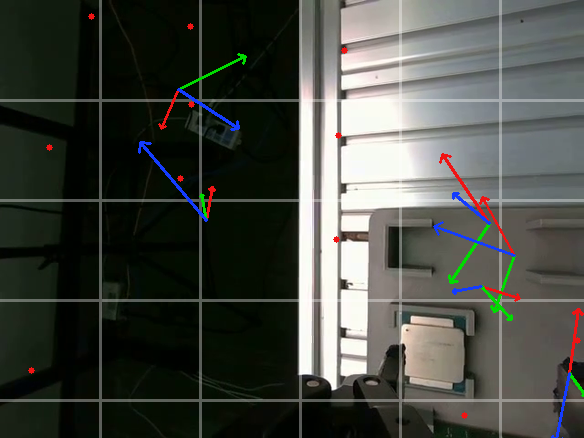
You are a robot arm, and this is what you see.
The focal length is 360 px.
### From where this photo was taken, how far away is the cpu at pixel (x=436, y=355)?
24.3 cm

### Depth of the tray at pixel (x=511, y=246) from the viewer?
23.5 cm

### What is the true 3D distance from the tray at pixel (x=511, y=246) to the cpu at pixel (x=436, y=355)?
8.7 cm

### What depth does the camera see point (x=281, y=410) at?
9.7 cm

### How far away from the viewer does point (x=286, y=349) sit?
112.6 cm

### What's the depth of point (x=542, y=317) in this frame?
22.7 cm

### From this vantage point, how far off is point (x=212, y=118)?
126.4 cm

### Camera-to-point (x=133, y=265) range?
139.7 cm

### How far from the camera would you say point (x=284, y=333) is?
113.0 cm

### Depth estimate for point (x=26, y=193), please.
127.8 cm

